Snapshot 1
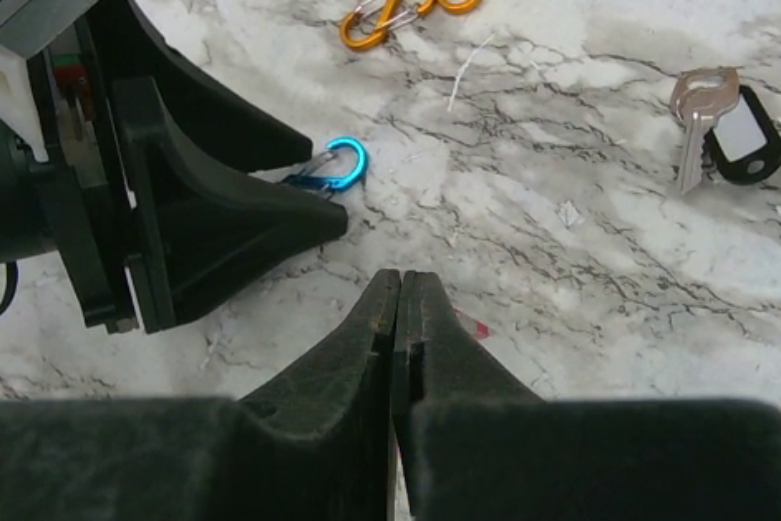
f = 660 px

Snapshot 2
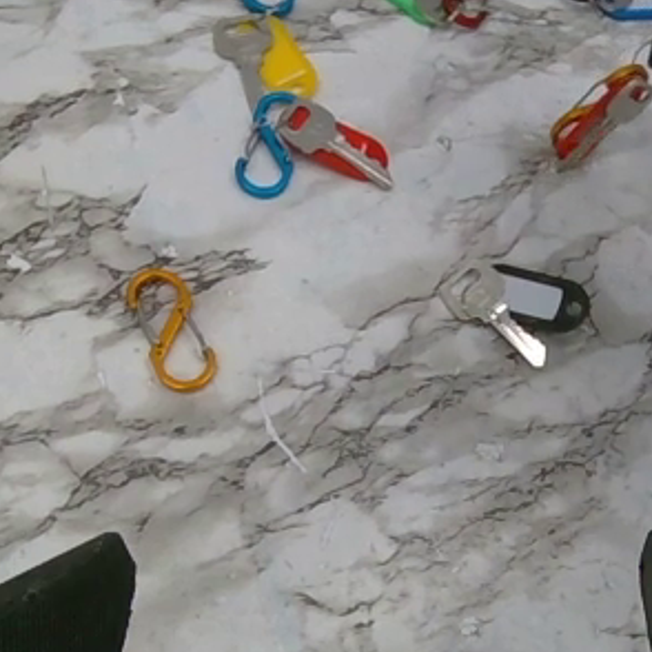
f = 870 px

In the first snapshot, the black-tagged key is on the right.
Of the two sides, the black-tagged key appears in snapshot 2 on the right.
